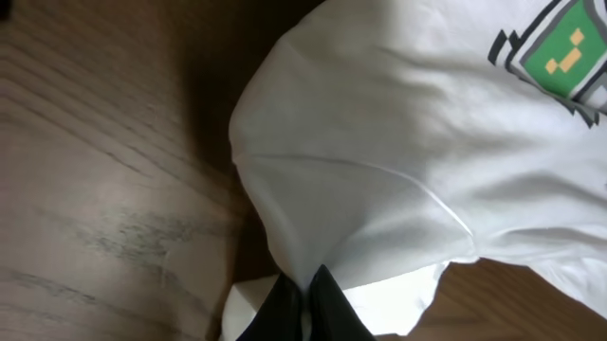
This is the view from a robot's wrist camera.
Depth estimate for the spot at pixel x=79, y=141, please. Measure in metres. That's 0.144 m.
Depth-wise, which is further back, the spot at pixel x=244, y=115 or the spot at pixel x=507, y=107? The more distant is the spot at pixel x=507, y=107.
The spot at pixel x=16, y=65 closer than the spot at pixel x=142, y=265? yes
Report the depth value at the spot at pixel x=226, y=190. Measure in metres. 0.173 m or so.
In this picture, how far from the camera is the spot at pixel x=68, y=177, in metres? It's roughly 0.146 m from the lens.
